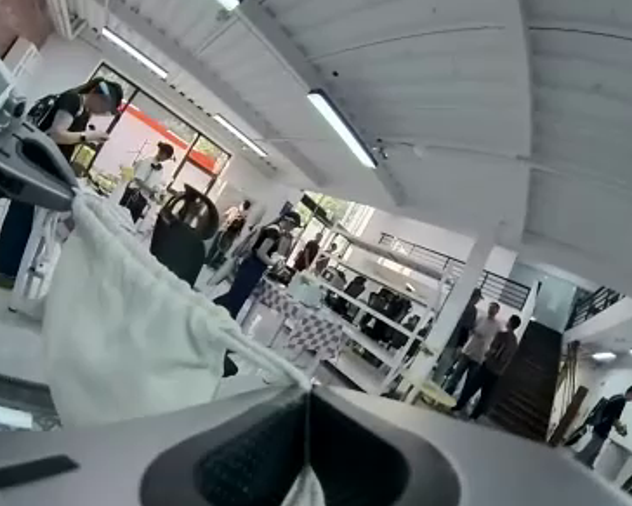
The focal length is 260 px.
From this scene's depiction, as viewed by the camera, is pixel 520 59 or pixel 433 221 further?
pixel 433 221

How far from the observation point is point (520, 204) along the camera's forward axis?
7.468 feet

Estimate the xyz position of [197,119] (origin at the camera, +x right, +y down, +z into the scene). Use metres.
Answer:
(-2.155, -2.441, 4.226)

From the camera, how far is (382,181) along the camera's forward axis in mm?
3673

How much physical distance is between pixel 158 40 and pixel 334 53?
254.1 centimetres

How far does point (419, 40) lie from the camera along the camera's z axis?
1513 millimetres

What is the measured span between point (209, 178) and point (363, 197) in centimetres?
280.5

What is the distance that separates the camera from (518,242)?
291.3cm

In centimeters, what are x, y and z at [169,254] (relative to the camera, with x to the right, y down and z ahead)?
(-59.8, 0.6, 98.3)

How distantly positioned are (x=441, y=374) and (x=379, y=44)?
3851 mm

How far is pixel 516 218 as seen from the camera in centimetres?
254.0

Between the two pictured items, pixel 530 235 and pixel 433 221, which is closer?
pixel 530 235

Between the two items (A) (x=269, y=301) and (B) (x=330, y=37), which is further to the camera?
(A) (x=269, y=301)

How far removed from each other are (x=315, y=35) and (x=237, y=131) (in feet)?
8.706

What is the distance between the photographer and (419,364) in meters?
2.986

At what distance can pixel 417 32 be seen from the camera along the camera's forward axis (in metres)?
1.448

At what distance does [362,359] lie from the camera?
3.849 metres

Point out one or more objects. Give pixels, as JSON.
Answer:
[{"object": "bag", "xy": [118, 308]}]
